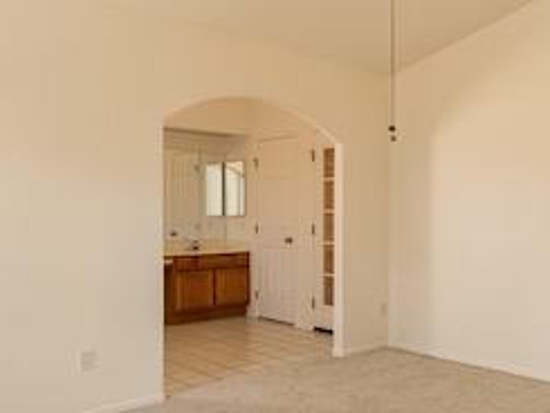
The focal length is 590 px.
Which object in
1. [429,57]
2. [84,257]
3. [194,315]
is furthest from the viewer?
[194,315]

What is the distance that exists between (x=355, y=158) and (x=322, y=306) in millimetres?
1796

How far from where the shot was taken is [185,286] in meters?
6.85

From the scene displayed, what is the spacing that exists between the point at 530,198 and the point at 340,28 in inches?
76.4

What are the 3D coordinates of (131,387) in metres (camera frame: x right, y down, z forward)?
(-0.86, 1.17, 4.08)

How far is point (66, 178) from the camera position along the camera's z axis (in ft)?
12.7

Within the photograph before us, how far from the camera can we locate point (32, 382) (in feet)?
12.3

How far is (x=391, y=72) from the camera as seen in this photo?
17.7 feet

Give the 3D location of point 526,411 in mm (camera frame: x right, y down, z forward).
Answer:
(1569, 1293, 3375)

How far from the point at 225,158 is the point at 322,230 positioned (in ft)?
6.79

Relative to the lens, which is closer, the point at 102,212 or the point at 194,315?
the point at 102,212

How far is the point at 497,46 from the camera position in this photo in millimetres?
4460

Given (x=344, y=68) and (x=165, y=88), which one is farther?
(x=344, y=68)

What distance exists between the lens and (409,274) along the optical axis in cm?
526

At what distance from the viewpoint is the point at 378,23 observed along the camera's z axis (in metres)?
4.44

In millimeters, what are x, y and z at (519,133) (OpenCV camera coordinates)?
(1903, -575, 4272)

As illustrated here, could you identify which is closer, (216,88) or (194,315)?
(216,88)

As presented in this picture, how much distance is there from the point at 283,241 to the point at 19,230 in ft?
11.3

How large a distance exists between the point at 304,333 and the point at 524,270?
8.90ft

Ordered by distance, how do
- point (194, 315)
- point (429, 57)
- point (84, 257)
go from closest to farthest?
1. point (84, 257)
2. point (429, 57)
3. point (194, 315)

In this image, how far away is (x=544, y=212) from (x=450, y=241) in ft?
3.24

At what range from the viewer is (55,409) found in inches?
151

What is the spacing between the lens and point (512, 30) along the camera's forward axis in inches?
171
